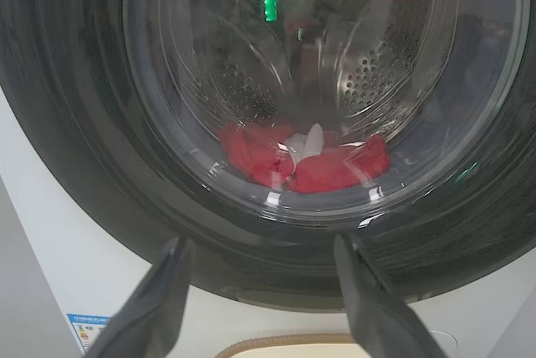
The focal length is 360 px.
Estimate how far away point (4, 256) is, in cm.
73.7
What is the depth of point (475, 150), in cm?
30.9
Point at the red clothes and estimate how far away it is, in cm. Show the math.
Position in the image: (335, 164)
Edges: (291, 182), (388, 153)
Size in the image = √((388 − 291)² + (182 − 153)²) = 101 px
Physical size ≈ 10.5 cm
Distance = focal length × physical size / size in the image = 360 × 10.5 / 101 = 37.4 cm
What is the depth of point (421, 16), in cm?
30.1
